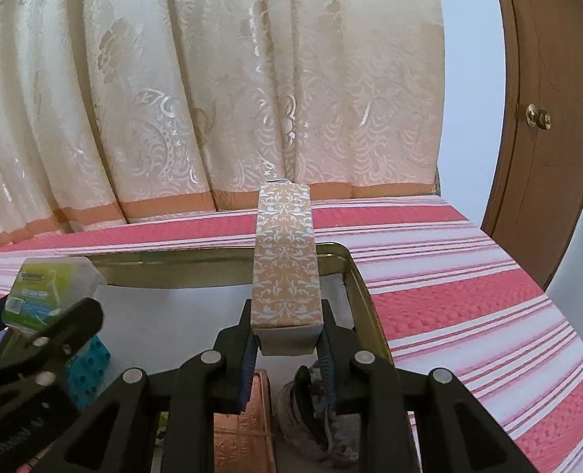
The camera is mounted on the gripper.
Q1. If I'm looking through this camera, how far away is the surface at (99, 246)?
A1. Somewhere near 30.7 cm.

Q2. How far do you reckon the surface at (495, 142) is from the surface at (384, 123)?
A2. Somewhere around 35.6 cm.

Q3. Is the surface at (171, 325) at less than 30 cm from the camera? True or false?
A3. True

